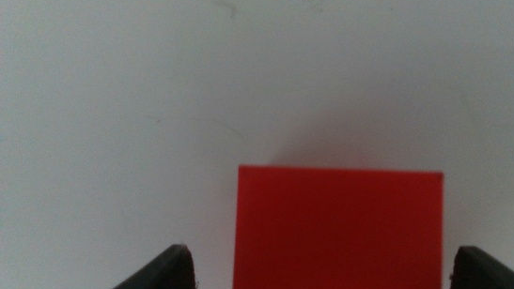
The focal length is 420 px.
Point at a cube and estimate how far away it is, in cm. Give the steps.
Pixel: (339, 247)
Opposite edges: (235, 248), (442, 254)
Size in the image = √((442 - 235)² + (254 - 248)²) = 207 px
Real size ≈ 5.2 cm
Distance from the camera = focal length × real size / size in the image = 420 × 5.2 / 207 = 10.6 cm
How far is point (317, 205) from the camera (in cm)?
10.7
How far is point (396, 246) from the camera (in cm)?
10.7
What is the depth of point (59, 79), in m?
0.16
